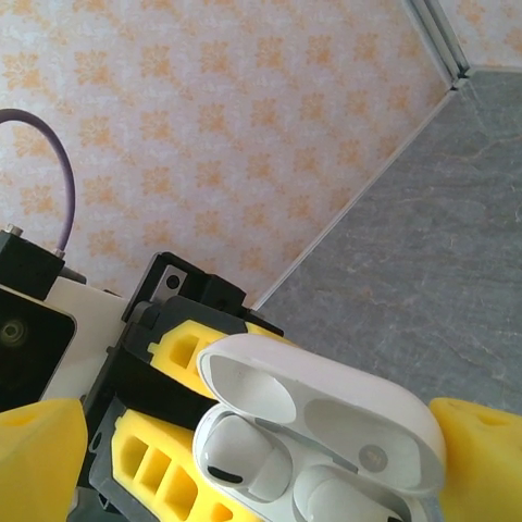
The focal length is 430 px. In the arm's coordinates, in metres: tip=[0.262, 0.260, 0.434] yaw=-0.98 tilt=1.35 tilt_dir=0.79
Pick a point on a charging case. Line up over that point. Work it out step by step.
Charging case: at (326, 433)
Where the gripper would land: (271, 427)
Offset right in the picture ≈ 0.012 m
Offset up in the picture ≈ -0.003 m
Picture right, in the arm's axes = (cos(yaw), sin(yaw)) = (cos(-0.98), sin(-0.98)) = (0.557, -0.830)
Picture up, in the arm's axes = (-sin(yaw), cos(yaw)) = (0.830, 0.557)
Move = offset right * picture right + offset up * picture up = 0.012 * (0.557, -0.830) + (-0.003) * (0.830, 0.557) = (0.004, -0.012) m
Target = tip + move = (0.262, 0.260) + (0.004, -0.012) = (0.266, 0.248) m
Length of the move = sqrt(0.004^2 + (-0.012)^2) = 0.013 m
Lined up already (within 0.02 m)? 0.013 < 0.02, so yes
